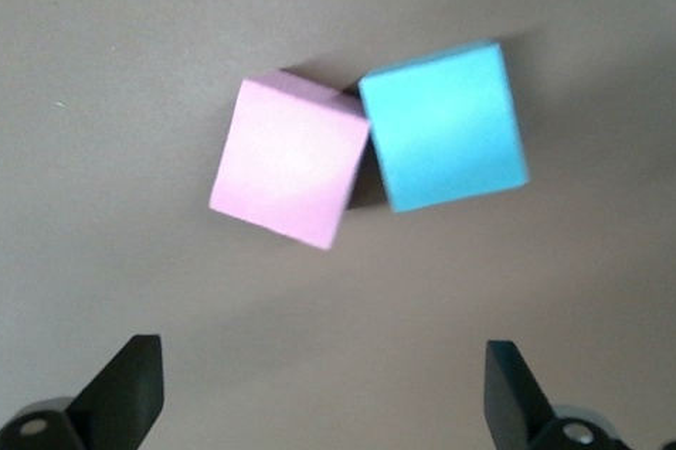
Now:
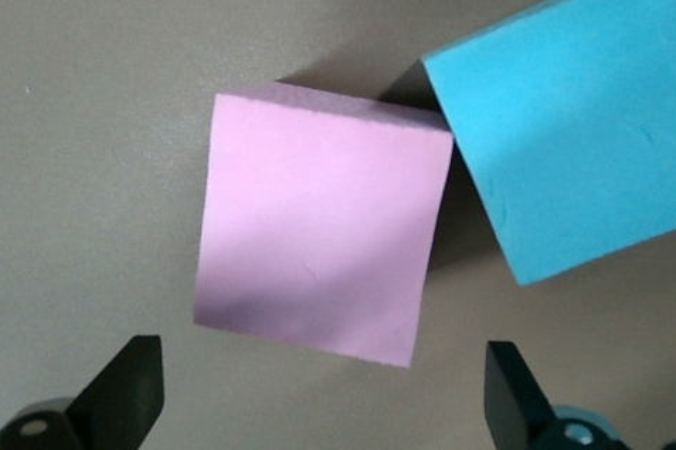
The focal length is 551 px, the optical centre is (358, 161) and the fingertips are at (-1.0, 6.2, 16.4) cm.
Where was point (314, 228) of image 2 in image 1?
[286, 163]
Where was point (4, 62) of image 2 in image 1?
[101, 27]
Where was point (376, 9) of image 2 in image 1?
[349, 34]
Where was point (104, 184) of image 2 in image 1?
[155, 117]
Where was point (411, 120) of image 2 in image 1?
[351, 111]
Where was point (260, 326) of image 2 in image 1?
[246, 214]
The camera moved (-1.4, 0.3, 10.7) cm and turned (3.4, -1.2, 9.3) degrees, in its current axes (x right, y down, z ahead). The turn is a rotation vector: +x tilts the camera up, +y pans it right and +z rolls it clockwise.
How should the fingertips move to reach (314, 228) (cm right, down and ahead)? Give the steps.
In image 1: (286, 163)
Lens distortion: small
Corrected for the turn = (286, 163) rotated by (-3.4, 1.2, -9.3) degrees = (301, 206)
Disparity in y = 206 - 228 = -22 px
Pixels from centre = 206 - 161 = 45 px
Depth = (focal length × move down - pixels from centre × move ahead) / disparity = (551 × 0.3 - 45 × 10.7) / (-22) = (165.3 - 481.5) / (-22) = -316.2 / (-22) = 14.4 cm
Right of the camera = (x - centre x) × depth / focal length = (314 - 358) × 14.4 / 551 = -1.1 cm
Down from the camera = (y - centre y) × depth / focal length = (228 - 161) × 14.4 / 551 = 1.8 cm
From the fingertips = (right, down, depth) - fingertips = (-1.1, 1.8, 14.4) - (-1.0, 6.2, 16.4) = (-0.1, -4.4, -2.0) cm
Between the fingers? no
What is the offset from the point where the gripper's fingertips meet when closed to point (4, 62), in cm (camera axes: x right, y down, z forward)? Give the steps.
In image 1: (101, 27)
Lens distortion: small
Corrected for the turn = (101, 27) rotated by (-3.4, 1.2, -9.3) degrees = (102, 103)
Disparity in x = 102 - 4 = 98 px
Pixels from centre = 102 - 358 = -256 px
Depth = (focal length × move right - pixels from centre × move ahead) / disparity = (551 × (-1.4) - (-256) × 10.7) / 98 = (-771.4 - (-2739.2)) / 98 = 1967.8 / 98 = 20.1 cm
Right of the camera ≈ -13.1 cm
Down from the camera ≈ -3.7 cm
From the fingertips = (right, down, depth) - fingertips = (-13.1, -3.7, 20.1) - (-1.0, 6.2, 16.4) = (-12.1, -9.9, 3.7) cm
Between the fingers? no
